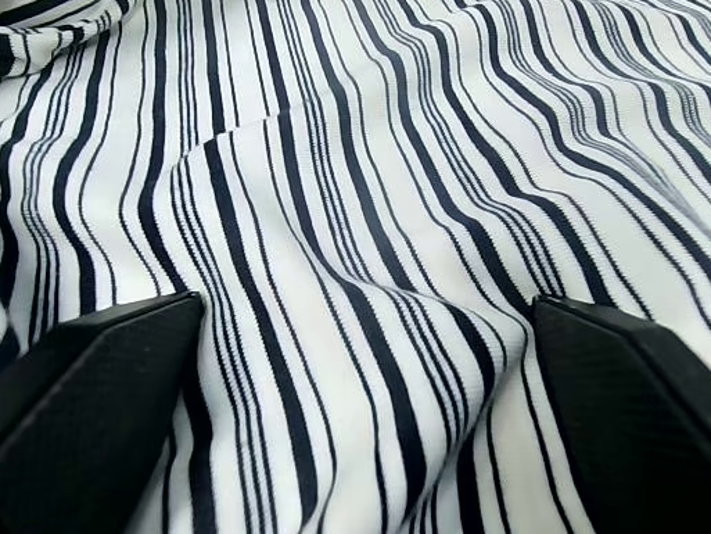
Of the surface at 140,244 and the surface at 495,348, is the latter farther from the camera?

nope

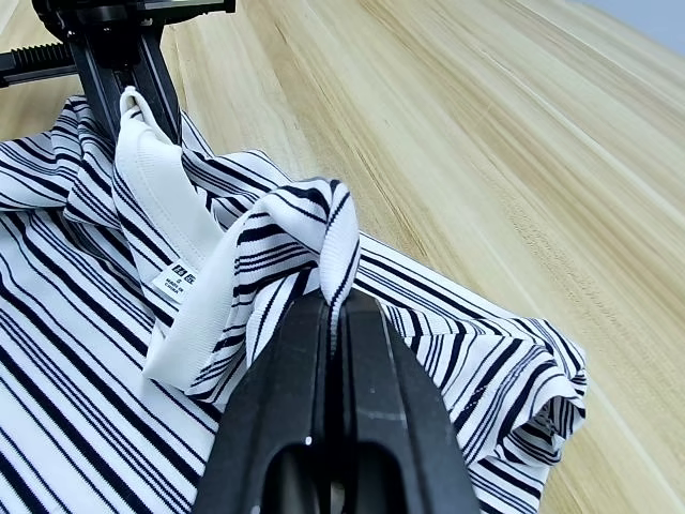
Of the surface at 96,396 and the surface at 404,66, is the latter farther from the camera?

yep

